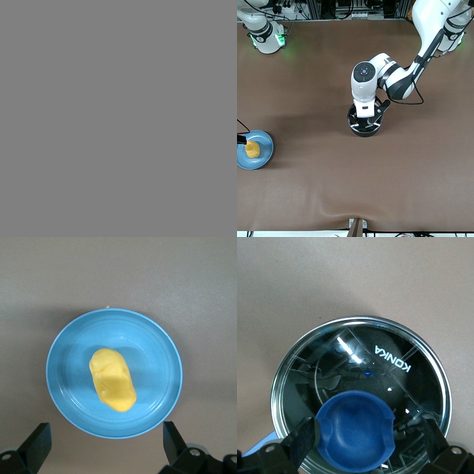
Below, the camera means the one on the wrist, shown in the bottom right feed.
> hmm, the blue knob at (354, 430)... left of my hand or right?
Left
